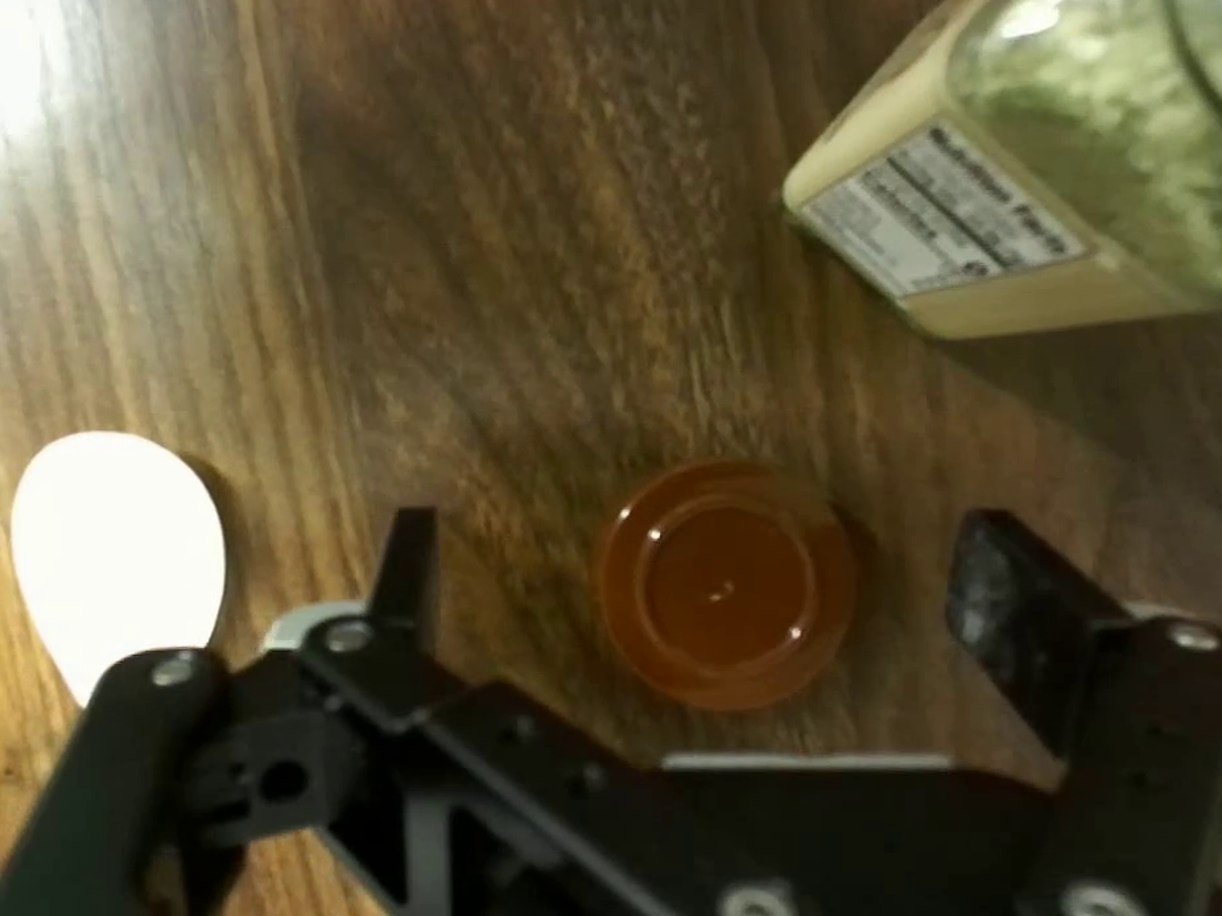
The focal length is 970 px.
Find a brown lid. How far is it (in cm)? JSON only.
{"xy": [723, 574], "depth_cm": 16.6}
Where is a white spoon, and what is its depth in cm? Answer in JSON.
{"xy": [119, 561], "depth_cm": 17.2}
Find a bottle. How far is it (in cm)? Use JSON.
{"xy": [1076, 172], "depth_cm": 10.0}
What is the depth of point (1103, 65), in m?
0.090
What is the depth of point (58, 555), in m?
0.172
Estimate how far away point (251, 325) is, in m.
0.178
